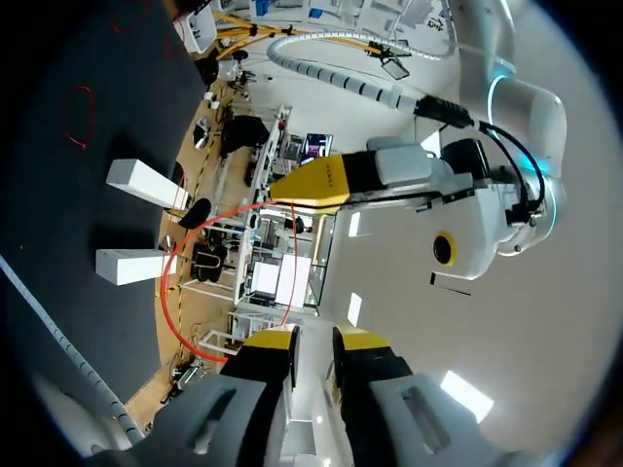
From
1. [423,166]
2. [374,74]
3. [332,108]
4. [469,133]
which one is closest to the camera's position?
[423,166]

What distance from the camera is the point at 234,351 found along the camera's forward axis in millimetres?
2621

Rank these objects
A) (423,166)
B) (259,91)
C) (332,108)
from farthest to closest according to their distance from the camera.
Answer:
(332,108) > (259,91) > (423,166)

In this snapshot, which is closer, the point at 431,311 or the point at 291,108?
the point at 431,311

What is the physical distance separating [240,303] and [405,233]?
4.292 meters

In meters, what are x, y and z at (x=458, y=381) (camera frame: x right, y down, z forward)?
(1.102, 1.121, 1.008)

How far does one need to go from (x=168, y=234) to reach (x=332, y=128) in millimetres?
3230

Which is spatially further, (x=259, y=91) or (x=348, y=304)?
(x=348, y=304)

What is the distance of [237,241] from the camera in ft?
10.542

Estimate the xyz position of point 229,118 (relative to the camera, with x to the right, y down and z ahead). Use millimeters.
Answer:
(-1178, -1617, 2245)

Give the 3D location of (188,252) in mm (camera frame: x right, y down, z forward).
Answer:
(-1541, 173, 2120)

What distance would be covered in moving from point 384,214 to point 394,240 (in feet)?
2.355

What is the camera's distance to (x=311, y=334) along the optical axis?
4.762 meters

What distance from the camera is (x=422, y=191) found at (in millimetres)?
127

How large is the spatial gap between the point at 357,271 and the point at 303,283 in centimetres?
202.1

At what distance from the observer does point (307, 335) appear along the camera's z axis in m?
4.746

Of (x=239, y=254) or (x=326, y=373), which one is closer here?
(x=239, y=254)

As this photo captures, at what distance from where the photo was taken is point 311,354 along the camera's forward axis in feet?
15.403

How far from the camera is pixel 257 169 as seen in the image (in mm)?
2037

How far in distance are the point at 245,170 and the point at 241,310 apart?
10.978 feet

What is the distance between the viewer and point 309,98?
263.8cm

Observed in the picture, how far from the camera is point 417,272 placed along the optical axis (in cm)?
212.7

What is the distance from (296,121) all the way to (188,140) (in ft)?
7.582
